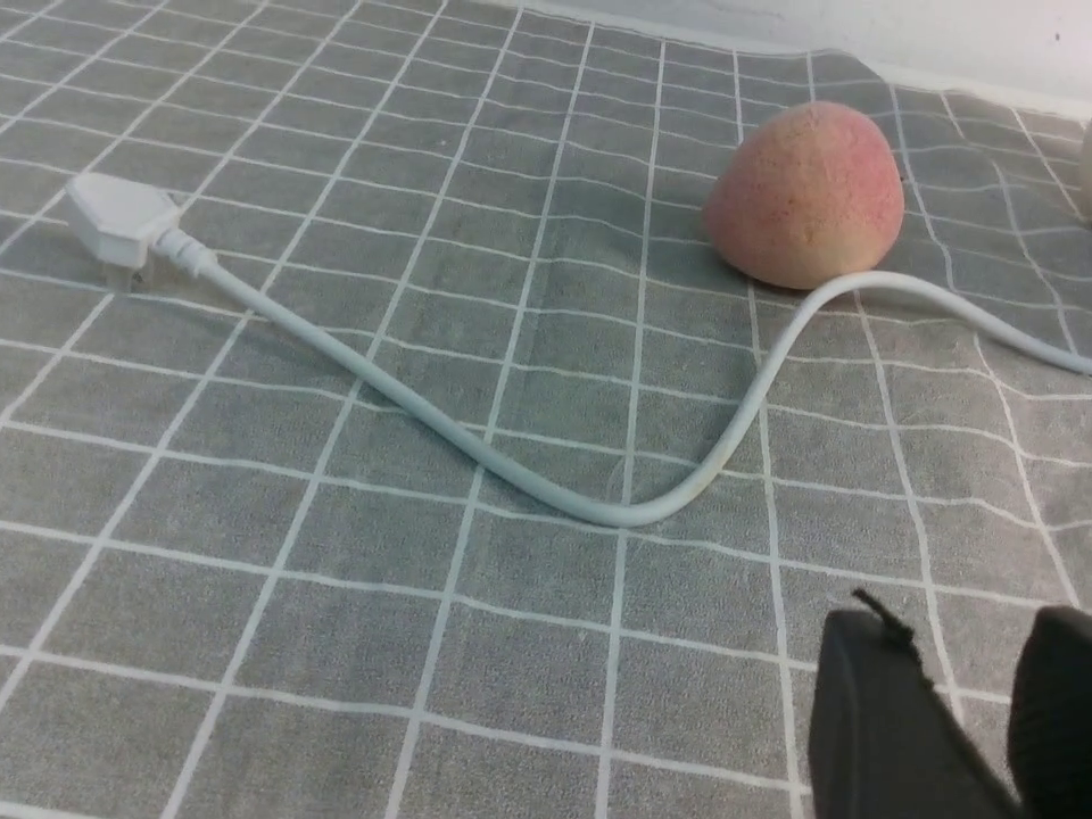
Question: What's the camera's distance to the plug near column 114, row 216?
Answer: 13.4 in.

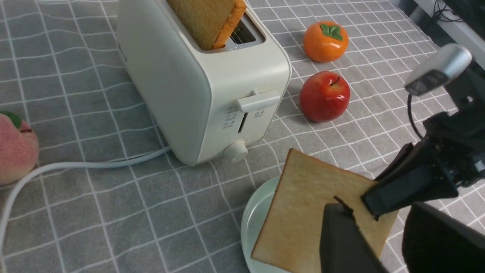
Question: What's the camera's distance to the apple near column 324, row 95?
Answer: 20.9 in.

